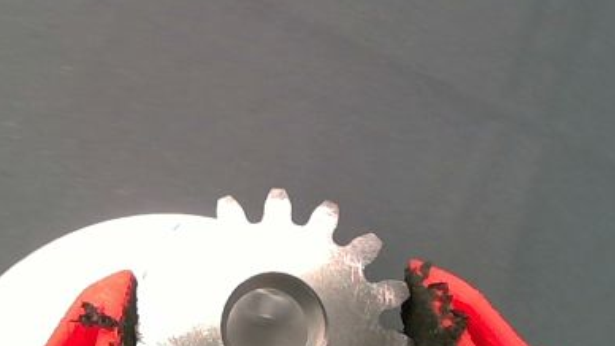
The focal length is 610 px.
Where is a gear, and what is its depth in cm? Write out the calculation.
Position in the image: (278, 338)
Endpoints: (143, 334), (401, 334)
Size in the image = 401 − 143 = 258 px
Real size ≈ 3.7 cm
Distance from the camera = focal length × real size / size in the image = 610 × 3.7 / 258 = 8.7 cm
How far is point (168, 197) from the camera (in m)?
0.182
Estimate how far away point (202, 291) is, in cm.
8.9
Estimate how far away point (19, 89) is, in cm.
19.0
